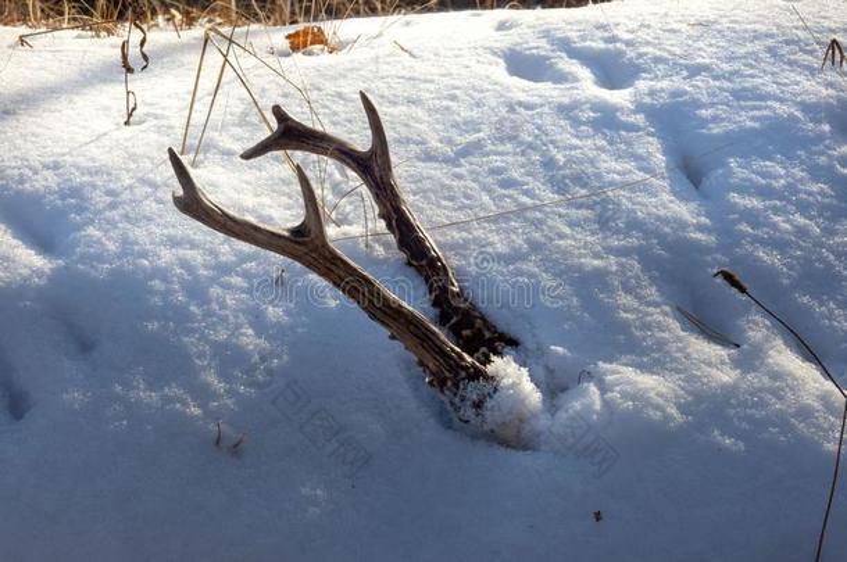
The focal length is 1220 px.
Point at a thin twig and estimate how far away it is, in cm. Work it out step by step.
Location: (546, 203)
Opposite edges: (332, 239), (729, 145)
Span in the image = sqrt((729 - 332)^2 + (239 - 145)^2) = 408 px
Physical span: about 24.3 cm
Depth = focal length * physical span / span in the image = 1220 * 24.3 / 408 = 72.7 cm
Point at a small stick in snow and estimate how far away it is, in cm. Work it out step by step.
Location: (65, 28)
Opposite edges: (18, 39), (117, 21)
Span in the image = sqrt((117 - 18)^2 + (39 - 21)^2) = 101 px
Physical span: about 7.0 cm
Depth = focal length * physical span / span in the image = 1220 * 7.0 / 101 = 84.6 cm
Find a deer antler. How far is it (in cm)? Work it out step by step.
Location: (351, 285)
Opposite edges: (168, 154), (490, 393)
Span in the image = sqrt((490 - 168)^2 + (393 - 154)^2) = 401 px
Physical span: about 20.8 cm
Depth = focal length * physical span / span in the image = 1220 * 20.8 / 401 = 63.3 cm
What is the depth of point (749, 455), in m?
0.64
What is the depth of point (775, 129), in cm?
76.7
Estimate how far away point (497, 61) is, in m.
0.84
